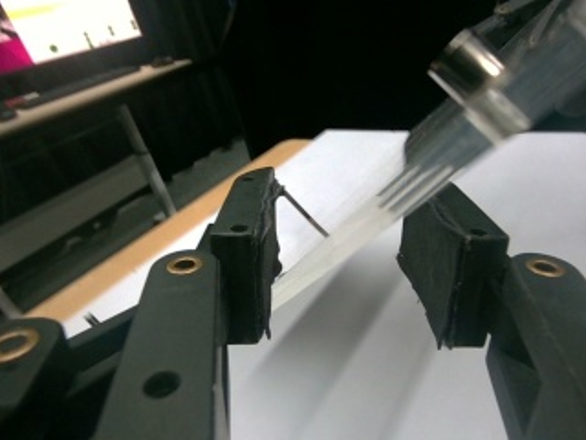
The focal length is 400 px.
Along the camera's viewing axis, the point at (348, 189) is 49 cm out.
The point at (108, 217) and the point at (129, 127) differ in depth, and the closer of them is the point at (129, 127).
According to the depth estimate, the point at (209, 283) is 7 cm from the camera.
